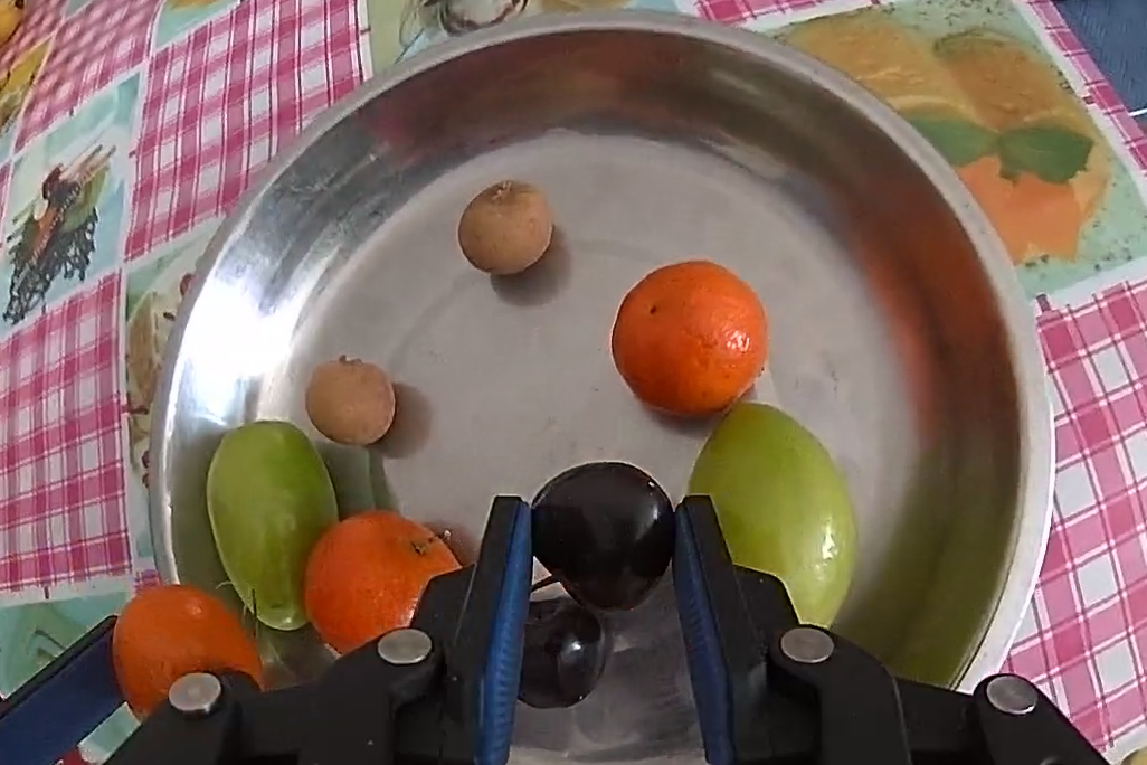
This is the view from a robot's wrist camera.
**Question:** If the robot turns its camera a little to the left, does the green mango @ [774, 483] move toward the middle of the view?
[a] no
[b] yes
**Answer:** [a] no

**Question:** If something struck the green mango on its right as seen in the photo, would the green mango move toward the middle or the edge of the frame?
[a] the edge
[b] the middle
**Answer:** [b] the middle

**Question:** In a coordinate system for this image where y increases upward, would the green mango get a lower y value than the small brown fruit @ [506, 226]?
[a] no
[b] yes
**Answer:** [b] yes

